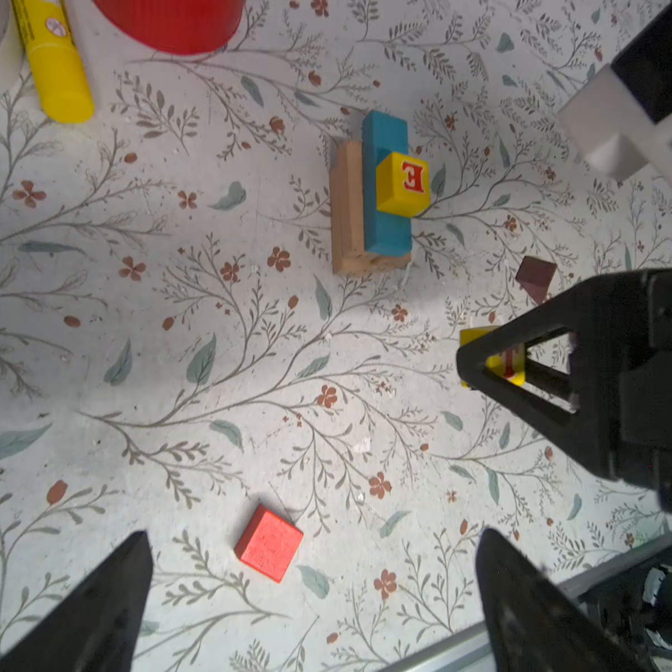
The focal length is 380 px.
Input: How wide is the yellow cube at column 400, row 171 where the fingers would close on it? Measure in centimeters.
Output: about 3.4 cm
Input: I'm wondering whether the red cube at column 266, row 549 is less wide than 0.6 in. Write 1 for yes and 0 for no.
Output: 0
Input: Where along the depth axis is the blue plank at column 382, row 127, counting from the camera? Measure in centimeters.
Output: about 25.8 cm
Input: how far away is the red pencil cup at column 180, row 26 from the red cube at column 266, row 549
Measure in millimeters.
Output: about 301 mm
